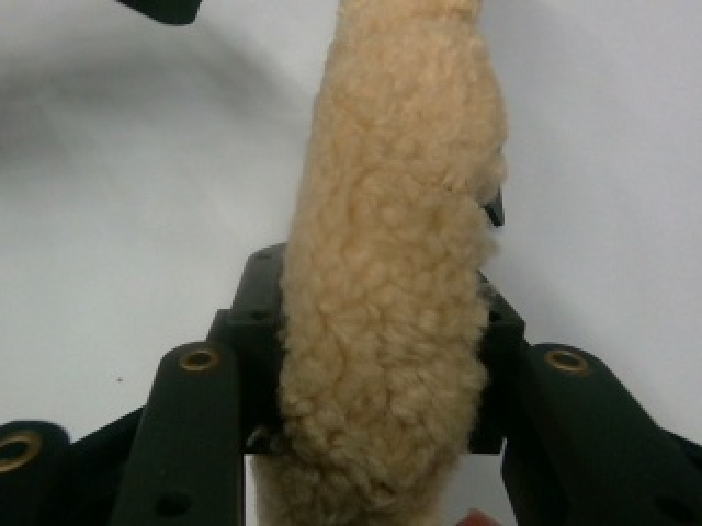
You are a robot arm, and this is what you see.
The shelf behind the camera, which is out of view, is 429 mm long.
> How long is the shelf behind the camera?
The shelf behind the camera is 429 mm long.
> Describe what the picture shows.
A long, curly-textured beige object sits between dark gripper parts with brass-coloured rings, against a whitish background.
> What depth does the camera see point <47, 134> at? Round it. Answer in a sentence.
Point <47, 134> sits 23 cm from the camera.
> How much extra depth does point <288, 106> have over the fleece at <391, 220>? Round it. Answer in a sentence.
Taking the fleece at <391, 220> as the reference, point <288, 106> is farther away by 17 cm.
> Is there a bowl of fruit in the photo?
No, there isn't.
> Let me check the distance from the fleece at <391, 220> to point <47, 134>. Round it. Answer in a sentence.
distance from the fleece at <391, 220> to point <47, 134> is roughly 24 cm
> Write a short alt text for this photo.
A fuzzy tan object between the dark jaws of a gripper, above a pale surface.
